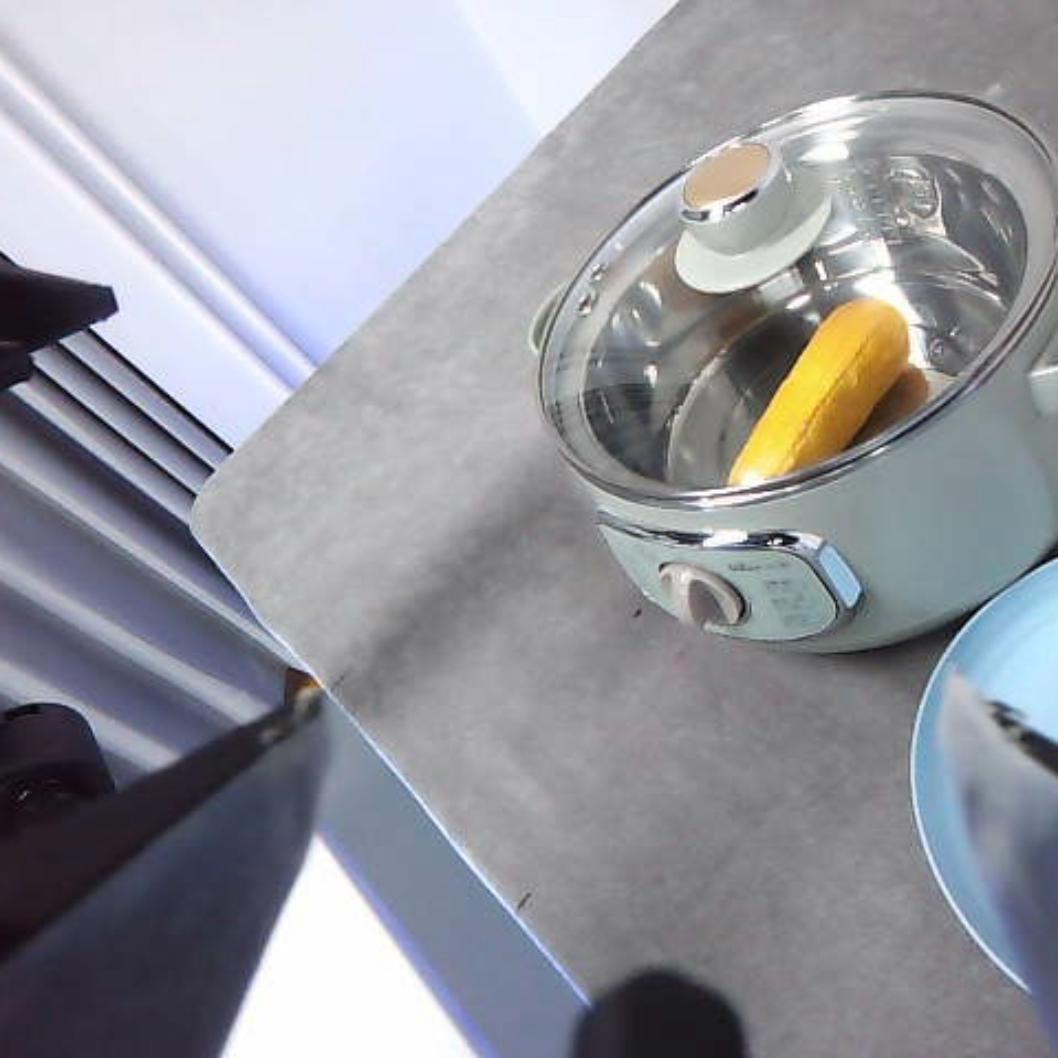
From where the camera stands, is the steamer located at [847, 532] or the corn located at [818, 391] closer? steamer
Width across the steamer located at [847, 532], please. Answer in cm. 24.4
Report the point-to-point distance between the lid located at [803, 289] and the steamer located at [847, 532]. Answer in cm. 18.9
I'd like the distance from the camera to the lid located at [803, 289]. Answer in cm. 52.3
